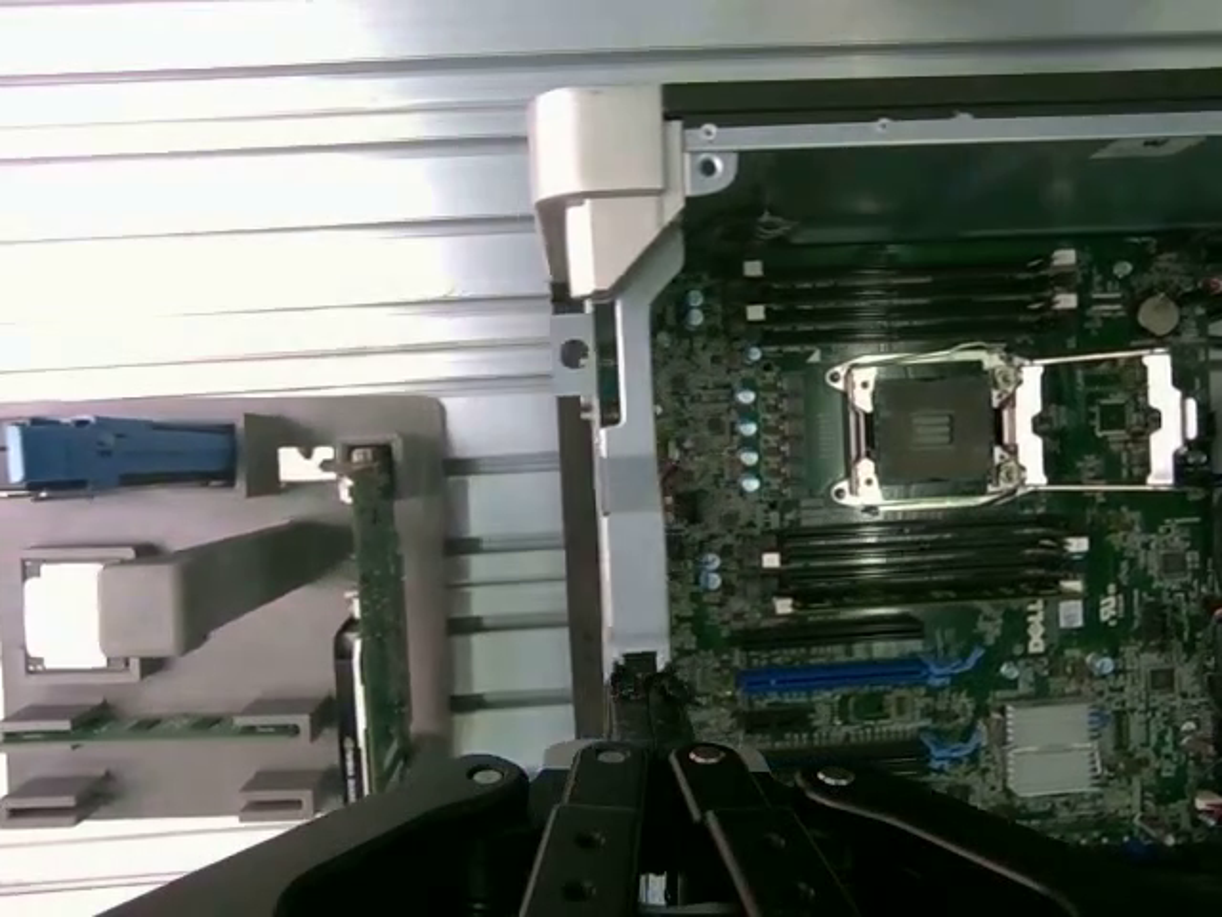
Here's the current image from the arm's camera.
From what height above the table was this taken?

378mm

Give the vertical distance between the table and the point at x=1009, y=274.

18mm

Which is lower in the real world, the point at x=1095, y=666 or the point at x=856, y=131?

the point at x=1095, y=666

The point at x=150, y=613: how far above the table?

147mm

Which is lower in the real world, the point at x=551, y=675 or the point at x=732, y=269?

the point at x=551, y=675

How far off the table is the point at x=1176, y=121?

163mm

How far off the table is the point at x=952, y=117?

164mm

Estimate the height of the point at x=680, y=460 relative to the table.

17mm

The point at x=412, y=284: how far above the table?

0mm

